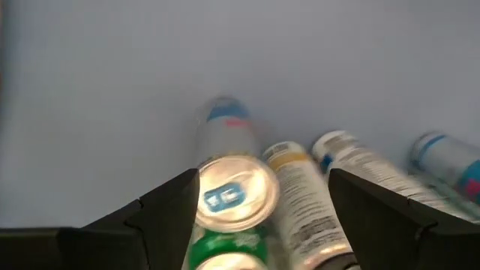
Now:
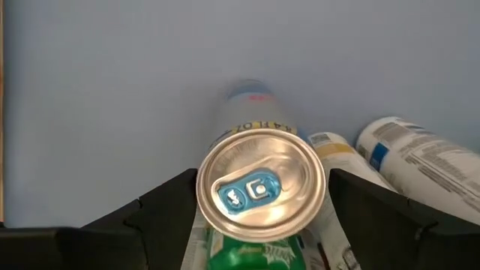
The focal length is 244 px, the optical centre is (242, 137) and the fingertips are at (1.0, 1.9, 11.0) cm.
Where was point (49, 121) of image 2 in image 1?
[42, 122]
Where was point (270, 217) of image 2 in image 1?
[239, 214]
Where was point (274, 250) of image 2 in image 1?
[244, 237]
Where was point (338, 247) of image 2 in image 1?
[288, 234]
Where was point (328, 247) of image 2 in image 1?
[283, 234]
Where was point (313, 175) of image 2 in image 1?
[269, 186]
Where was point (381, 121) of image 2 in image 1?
[331, 134]
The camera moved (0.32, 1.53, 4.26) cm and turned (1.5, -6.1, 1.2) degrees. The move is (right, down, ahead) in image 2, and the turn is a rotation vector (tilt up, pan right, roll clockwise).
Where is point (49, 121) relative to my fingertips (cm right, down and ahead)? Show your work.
Match in image 1: (42, 122)
Lens distortion: small
Without the rotation = (42, 122) rotated by (-1.5, 6.1, -1.2) degrees = (82, 133)
Disparity in x = 82 - 49 = 33 px
Pixels from centre = 82 - 242 = -160 px
Depth = (focal length * move right - pixels from centre * move ahead) / disparity = (244 * 0.32 - (-160) * 4.26) / 33 = (78.08 - (-681.6)) / 33 = 759.68 / 33 = 23.0 cm
Right of the camera: about -18.4 cm
Down from the camera: about -1.5 cm
From the fingertips = (right, down, depth) - fingertips = (-18.4, -1.5, 23.0) - (1.0, 1.9, 11.0) = (-19.4, -3.4, 12.0) cm
Would closing now pinch that exact spot? no
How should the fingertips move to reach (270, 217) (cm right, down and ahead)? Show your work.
Match in image 1: (239, 214)
Lens distortion: small
Without the rotation = (239, 214) rotated by (-1.5, 6.1, -1.2) degrees = (267, 221)
Disparity in y = 221 - 217 = 4 px, too small to triangulate
Estimated depth: about 10.1 cm
Right of the camera = (x - centre x) * depth / focal length = (270 - 242) * 10.1 / 244 = 1.2 cm
Down from the camera = (y - centre y) * depth / focal length = (217 - 137) * 10.1 / 244 = 3.3 cm
From the fingertips = (right, down, depth) - fingertips = (1.2, 3.3, 10.1) - (1.0, 1.9, 11.0) = (0.2, 1.4, -0.9) cm
Would closing now pinch that exact spot? maybe
